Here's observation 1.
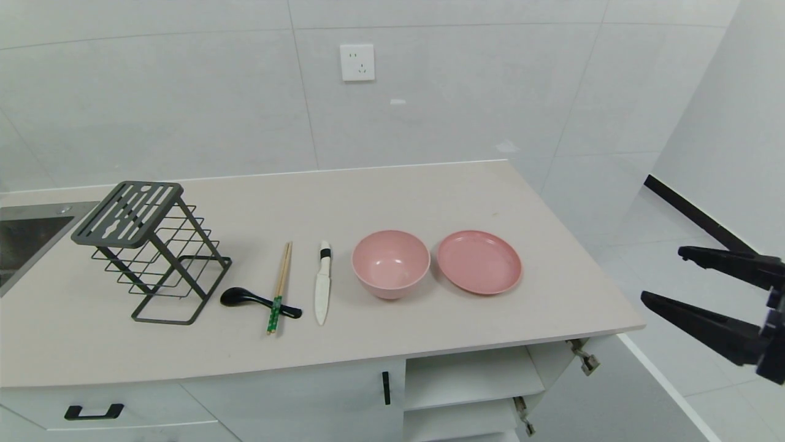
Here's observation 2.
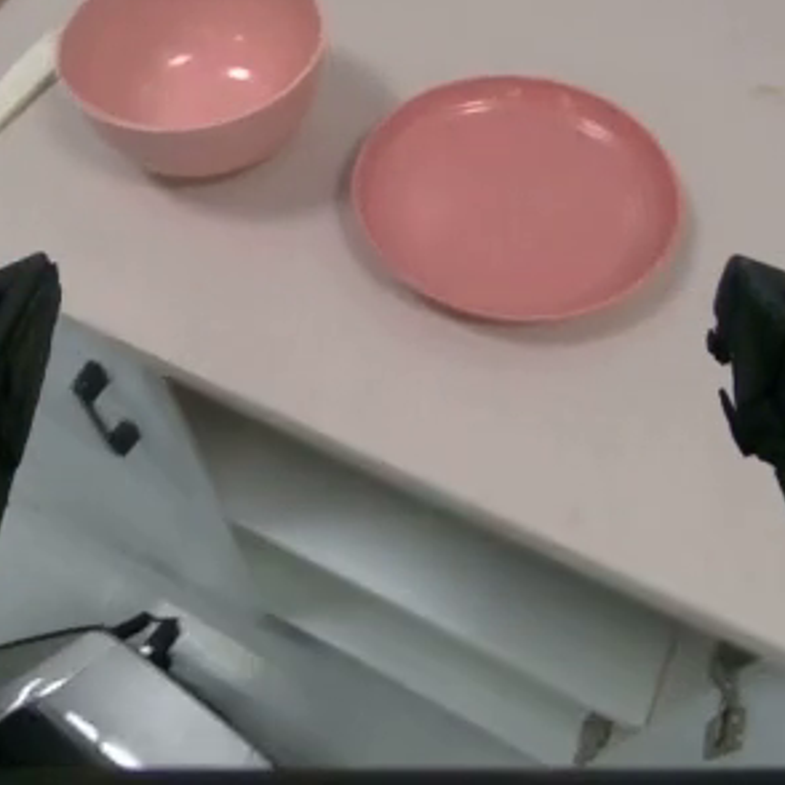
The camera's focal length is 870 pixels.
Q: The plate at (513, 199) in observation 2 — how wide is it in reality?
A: Approximately 6.7 in.
